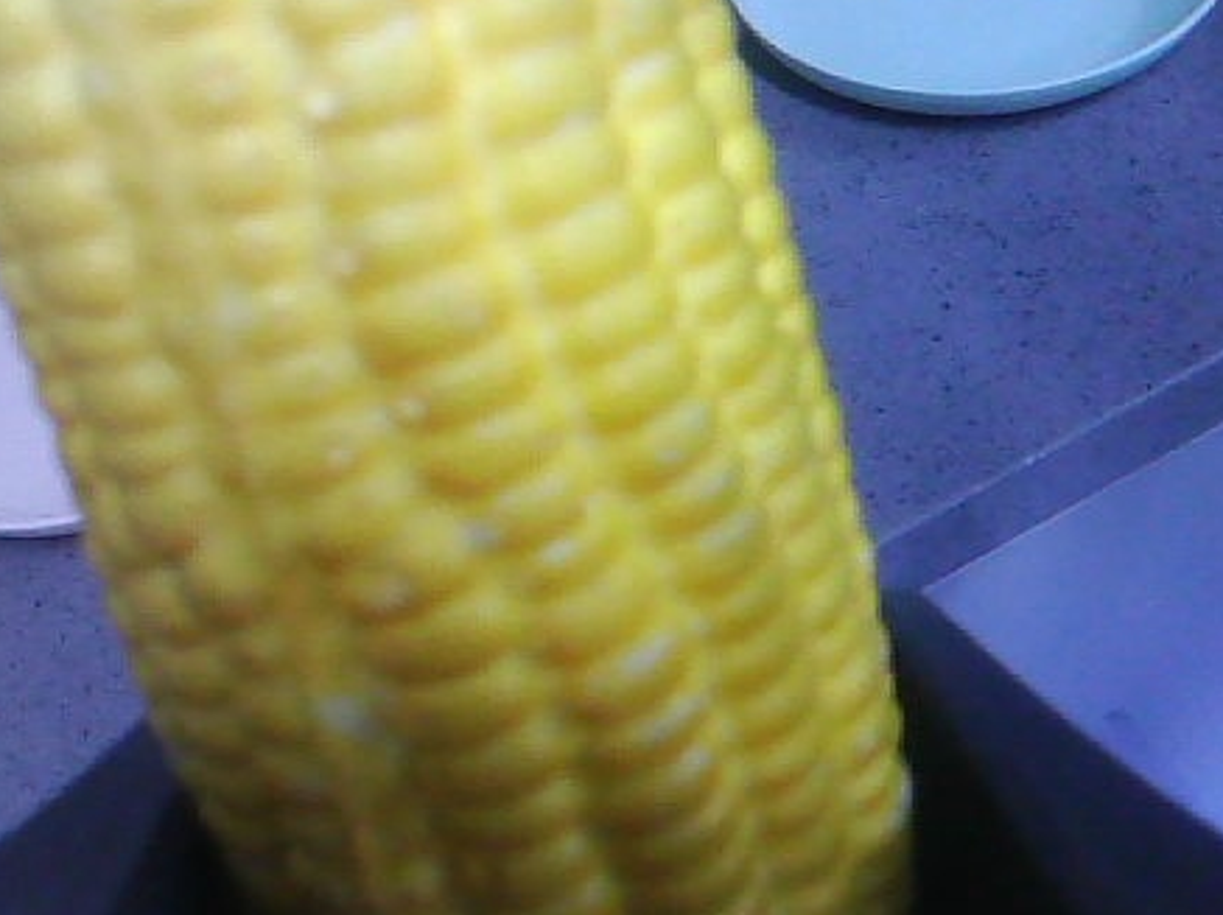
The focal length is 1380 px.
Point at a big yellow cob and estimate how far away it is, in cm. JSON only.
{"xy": [326, 48], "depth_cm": 6.8}
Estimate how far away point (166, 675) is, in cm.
8.2
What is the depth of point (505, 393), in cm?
7.3
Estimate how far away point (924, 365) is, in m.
0.474
